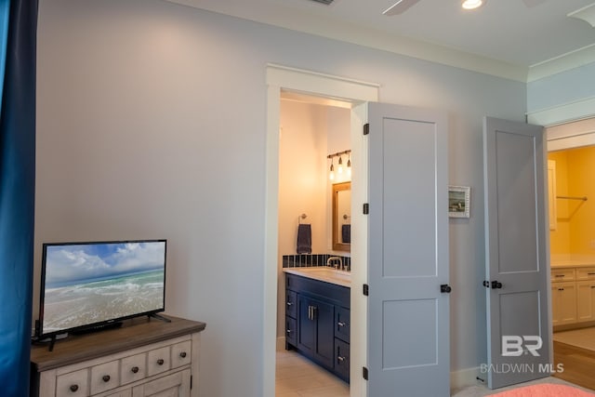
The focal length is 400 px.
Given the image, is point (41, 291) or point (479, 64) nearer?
point (41, 291)

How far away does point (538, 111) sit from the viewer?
389cm

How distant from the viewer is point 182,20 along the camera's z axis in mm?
2564

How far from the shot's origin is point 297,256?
4.66 meters

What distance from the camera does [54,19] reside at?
2.23 m

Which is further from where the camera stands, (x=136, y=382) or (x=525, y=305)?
(x=525, y=305)

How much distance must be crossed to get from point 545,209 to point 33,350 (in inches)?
159

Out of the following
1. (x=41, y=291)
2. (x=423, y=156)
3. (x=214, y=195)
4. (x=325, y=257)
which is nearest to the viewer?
(x=41, y=291)

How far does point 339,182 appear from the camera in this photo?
4.55m

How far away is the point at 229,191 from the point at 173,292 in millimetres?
711

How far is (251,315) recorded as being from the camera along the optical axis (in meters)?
2.67

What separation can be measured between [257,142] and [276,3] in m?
0.97

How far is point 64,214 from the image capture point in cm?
219

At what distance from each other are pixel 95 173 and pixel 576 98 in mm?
3901

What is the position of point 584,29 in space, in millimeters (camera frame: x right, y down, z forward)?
(2196, -1295, 3094)

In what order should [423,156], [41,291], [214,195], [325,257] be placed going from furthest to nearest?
[325,257] > [423,156] > [214,195] > [41,291]

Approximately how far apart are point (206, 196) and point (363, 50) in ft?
5.56

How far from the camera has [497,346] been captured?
3.40 metres

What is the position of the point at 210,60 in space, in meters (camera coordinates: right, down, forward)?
(-0.57, -0.89, 2.63)

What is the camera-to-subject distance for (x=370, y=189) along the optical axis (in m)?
3.01

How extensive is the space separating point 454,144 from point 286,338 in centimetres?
267

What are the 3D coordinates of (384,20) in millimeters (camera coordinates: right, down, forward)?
(645, -1317, 2996)

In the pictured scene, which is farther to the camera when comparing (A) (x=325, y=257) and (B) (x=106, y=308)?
(A) (x=325, y=257)
